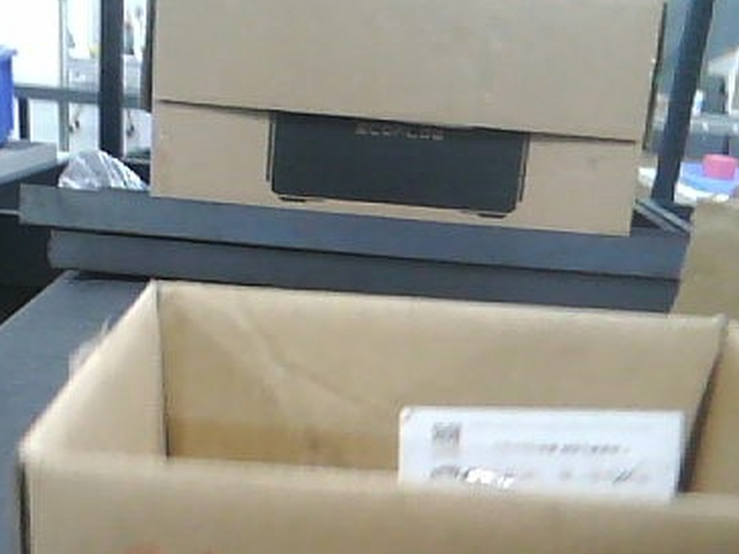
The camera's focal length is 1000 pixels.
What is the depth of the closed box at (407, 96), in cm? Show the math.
Real size ≈ 45.6 cm
Opposite edges: (154, 78), (645, 114)
Size in the image = sqrt((645 - 154)^2 + (114 - 78)^2) = 492 px
Depth = focal length * real size / size in the image = 1000 * 45.6 / 492 = 92.7 cm
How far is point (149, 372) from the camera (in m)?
0.319
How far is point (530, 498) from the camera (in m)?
0.201
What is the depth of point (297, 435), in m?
0.348
